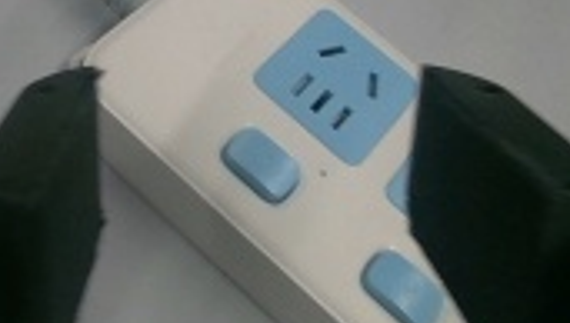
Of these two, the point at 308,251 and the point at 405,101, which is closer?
the point at 308,251

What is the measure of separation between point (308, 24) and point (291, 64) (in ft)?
0.047

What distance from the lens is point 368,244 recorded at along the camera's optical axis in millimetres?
174

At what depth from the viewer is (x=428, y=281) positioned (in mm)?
172

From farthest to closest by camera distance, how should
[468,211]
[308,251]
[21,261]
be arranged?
[308,251] > [468,211] > [21,261]

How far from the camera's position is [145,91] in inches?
6.77

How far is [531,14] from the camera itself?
26.1 centimetres

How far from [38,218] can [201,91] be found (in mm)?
110

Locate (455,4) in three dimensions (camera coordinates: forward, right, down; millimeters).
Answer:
(253, 57, -54)

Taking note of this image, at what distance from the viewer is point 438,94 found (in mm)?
96

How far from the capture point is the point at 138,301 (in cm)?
18.1

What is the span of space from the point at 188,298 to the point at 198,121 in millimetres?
45

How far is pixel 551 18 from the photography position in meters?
0.264

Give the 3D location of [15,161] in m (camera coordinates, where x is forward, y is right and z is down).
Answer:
(0.074, -0.029, 0.000)

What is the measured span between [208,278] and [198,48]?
5.9 centimetres

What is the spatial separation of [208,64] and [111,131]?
29mm

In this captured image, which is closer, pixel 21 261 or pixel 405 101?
pixel 21 261

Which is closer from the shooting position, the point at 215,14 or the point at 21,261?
the point at 21,261

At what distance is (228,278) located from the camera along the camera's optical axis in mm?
190

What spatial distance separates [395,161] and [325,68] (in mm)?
29

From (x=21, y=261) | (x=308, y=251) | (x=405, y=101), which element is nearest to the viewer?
(x=21, y=261)

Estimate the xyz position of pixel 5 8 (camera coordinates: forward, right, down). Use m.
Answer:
(0.199, -0.081, -0.044)

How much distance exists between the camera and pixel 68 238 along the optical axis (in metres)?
0.080
